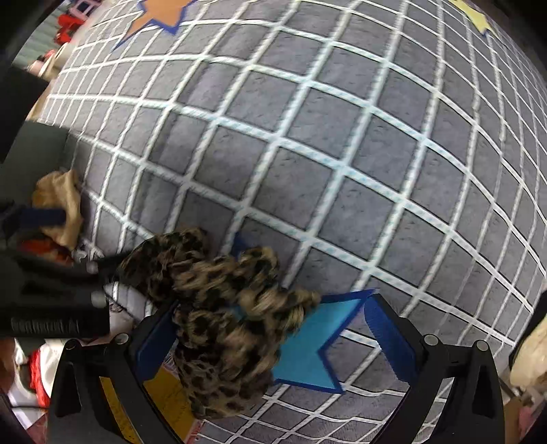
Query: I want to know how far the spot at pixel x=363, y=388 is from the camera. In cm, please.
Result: Depth: 12.2 centimeters.
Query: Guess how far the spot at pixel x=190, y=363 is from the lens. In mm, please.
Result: About 84 millimeters.
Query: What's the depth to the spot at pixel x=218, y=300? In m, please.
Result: 0.089 meters, roughly.
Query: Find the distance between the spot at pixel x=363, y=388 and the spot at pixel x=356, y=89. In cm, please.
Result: 20.9 centimeters or so.
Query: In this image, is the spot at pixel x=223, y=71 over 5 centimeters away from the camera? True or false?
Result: true
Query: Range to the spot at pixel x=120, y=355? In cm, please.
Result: Maybe 5.2 centimeters.
